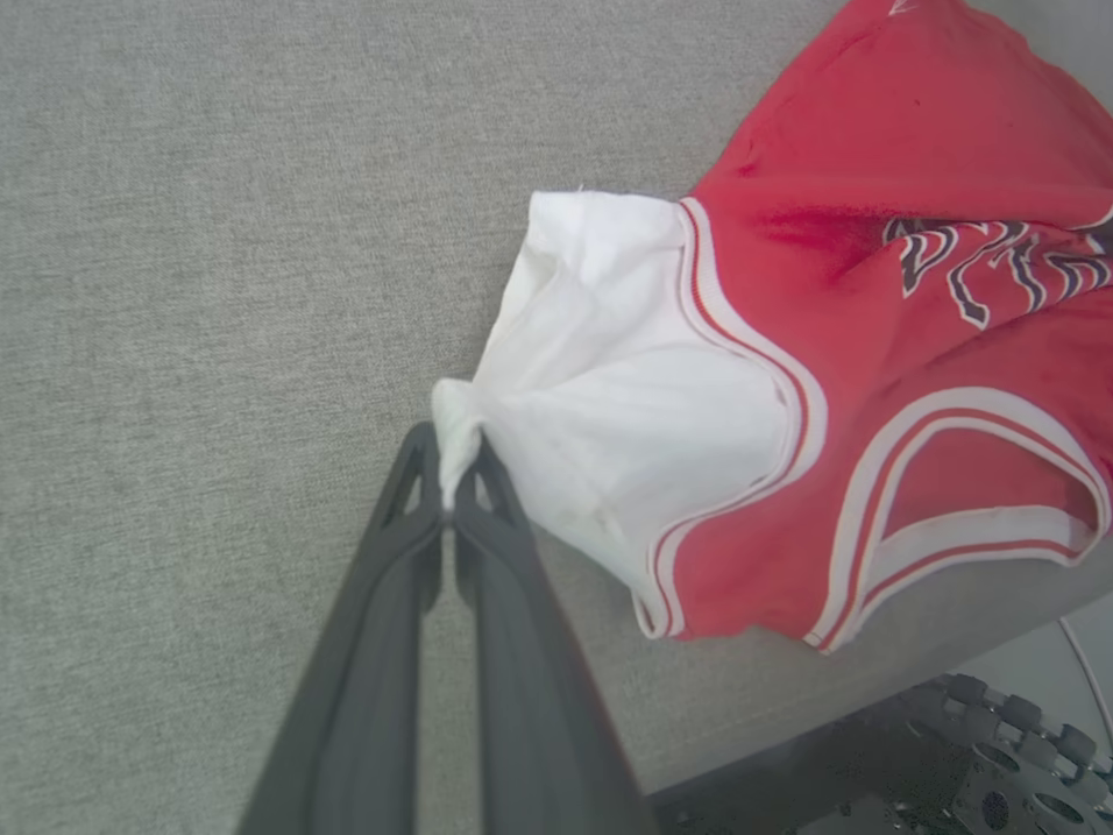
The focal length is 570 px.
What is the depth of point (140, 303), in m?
0.17
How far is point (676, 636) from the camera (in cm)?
18.2
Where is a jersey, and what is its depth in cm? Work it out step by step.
Pixel: (892, 149)
Edges: (747, 116), (907, 587)
Span in the image = sqrt((907 - 747)**2 + (587 - 116)**2) = 497 px
True span ~ 19.3 cm
Distance from the camera = focal length * true span / span in the image = 570 * 19.3 / 497 = 22.1 cm
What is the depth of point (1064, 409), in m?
0.22
